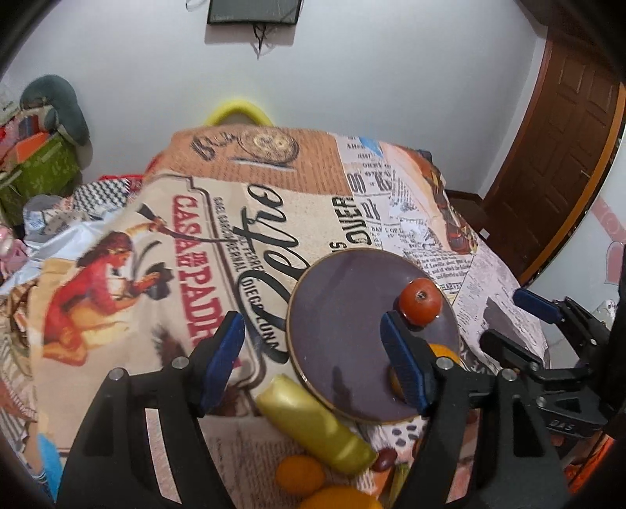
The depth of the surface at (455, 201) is 1768 millimeters.
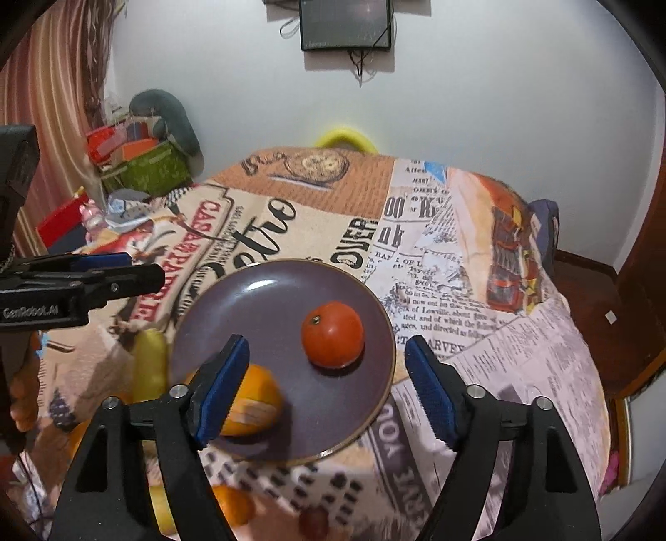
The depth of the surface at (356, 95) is 957 millimeters.
